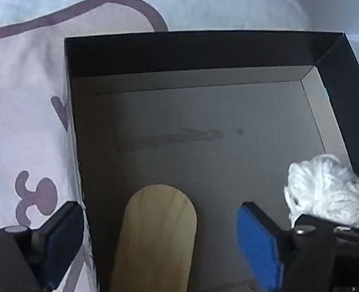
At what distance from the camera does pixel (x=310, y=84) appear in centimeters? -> Around 32.7 cm.
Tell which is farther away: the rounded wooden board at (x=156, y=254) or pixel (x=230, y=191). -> Looks like pixel (x=230, y=191).
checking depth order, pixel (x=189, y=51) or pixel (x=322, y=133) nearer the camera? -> Pixel (x=189, y=51) sits closer.
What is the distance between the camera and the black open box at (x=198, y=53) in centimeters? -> I'd say 26.7 cm.
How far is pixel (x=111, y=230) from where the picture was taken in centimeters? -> Somewhere near 25.4 cm.
